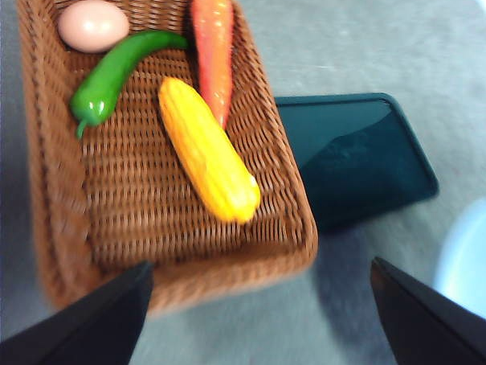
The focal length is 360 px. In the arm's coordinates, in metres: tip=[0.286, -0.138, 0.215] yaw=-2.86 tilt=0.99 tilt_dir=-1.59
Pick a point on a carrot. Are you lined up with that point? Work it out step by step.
Carrot: at (212, 47)
Where the gripper would land if lowered straight down: (156, 349)
Offset right in the picture ≈ -0.002 m
Offset up in the picture ≈ 0.246 m
Picture right, in the arm's axes = (cos(yaw), sin(yaw)) = (cos(-2.86), sin(-2.86)) = (-0.961, -0.278)
Picture up, in the arm's axes = (-sin(yaw), cos(yaw)) = (0.278, -0.961)
Move = offset right × picture right + offset up × picture up = -0.002 × (-0.961, -0.278) + 0.246 × (0.278, -0.961) = (0.070, -0.236) m
Target = tip + move = (0.286, -0.138) + (0.070, -0.236) = (0.356, -0.374) m
Length of the move = √(0.070² + (-0.236)²) = 0.246 m
Lined up (within 0.02 m)? 0.246 ≥ 0.02, so no
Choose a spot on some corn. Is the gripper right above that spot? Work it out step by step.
Corn: at (209, 161)
Where the gripper would land if lowered straight down: (156, 349)
Offset right in the picture ≈ 0.010 m
Offset up in the picture ≈ 0.130 m
Picture right, in the arm's axes = (cos(yaw), sin(yaw)) = (cos(-2.86), sin(-2.86)) = (-0.961, -0.278)
Picture up, in the arm's axes = (-sin(yaw), cos(yaw)) = (0.278, -0.961)
Move = offset right × picture right + offset up × picture up = 0.010 × (-0.961, -0.278) + 0.130 × (0.278, -0.961) = (0.027, -0.128) m
Target = tip + move = (0.286, -0.138) + (0.027, -0.128) = (0.313, -0.266) m
Length of the move = √(0.027² + (-0.128)²) = 0.131 m
Lined up (within 0.02 m)? 0.131 ≥ 0.02, so no
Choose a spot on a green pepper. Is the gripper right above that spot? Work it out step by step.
Green pepper: at (112, 80)
Where the gripper would land if lowered straight down: (156, 349)
Offset right in the picture ≈ -0.076 m
Offset up in the picture ≈ 0.191 m
Picture right, in the arm's axes = (cos(yaw), sin(yaw)) = (cos(-2.86), sin(-2.86)) = (-0.961, -0.278)
Picture up, in the arm's axes = (-sin(yaw), cos(yaw)) = (0.278, -0.961)
Move = offset right × picture right + offset up × picture up = -0.076 × (-0.961, -0.278) + 0.191 × (0.278, -0.961) = (0.126, -0.162) m
Target = tip + move = (0.286, -0.138) + (0.126, -0.162) = (0.412, -0.300) m
Length of the move = √(0.126² + (-0.162)²) = 0.205 m
Lined up (within 0.02 m)? 0.205 ≥ 0.02, so no
